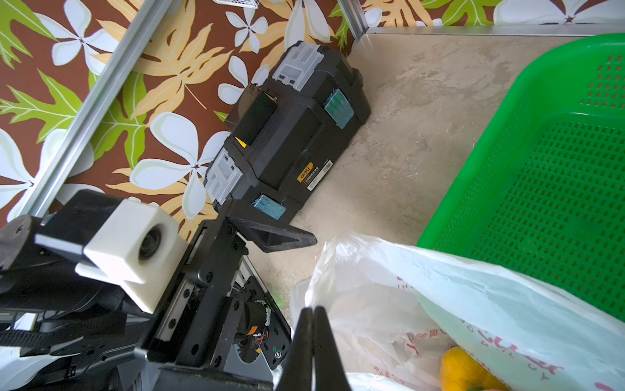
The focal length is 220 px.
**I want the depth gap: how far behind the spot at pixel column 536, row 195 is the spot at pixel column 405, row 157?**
about 13.9 cm

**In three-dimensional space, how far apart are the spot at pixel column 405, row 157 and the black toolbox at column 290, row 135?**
about 24.1 cm

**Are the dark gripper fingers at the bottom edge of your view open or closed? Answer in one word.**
Closed

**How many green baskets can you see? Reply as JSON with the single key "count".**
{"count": 1}

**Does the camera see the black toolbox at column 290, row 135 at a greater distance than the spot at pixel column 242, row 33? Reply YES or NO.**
NO

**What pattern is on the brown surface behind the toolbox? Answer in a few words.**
White flowers with green and tan leaves

